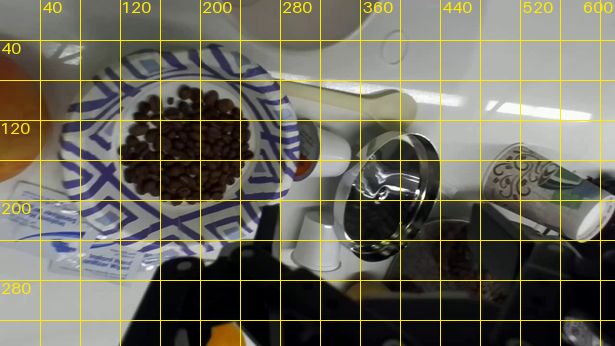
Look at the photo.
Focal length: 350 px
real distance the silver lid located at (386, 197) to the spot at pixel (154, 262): 222 mm
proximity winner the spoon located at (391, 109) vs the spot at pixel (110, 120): the spot at pixel (110, 120)
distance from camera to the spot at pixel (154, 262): 289 mm
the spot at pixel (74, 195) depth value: 212 mm
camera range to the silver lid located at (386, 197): 358 mm
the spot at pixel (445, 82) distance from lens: 348 mm
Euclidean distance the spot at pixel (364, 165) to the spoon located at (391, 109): 66 mm
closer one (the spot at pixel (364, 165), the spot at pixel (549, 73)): the spot at pixel (364, 165)
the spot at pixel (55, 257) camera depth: 256 mm
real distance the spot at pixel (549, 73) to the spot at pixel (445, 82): 165 mm
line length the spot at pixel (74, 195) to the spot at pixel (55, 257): 77 mm
